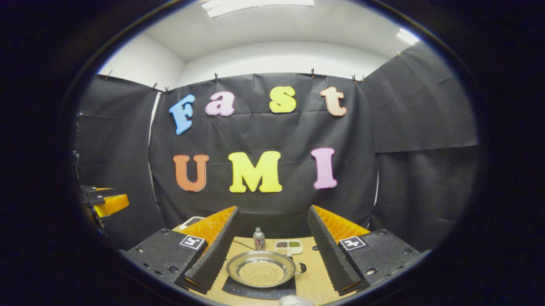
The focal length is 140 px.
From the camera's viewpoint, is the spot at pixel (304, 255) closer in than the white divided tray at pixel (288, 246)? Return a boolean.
true
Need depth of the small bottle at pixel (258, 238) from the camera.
0.621 m
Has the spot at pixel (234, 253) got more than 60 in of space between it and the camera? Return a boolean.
false
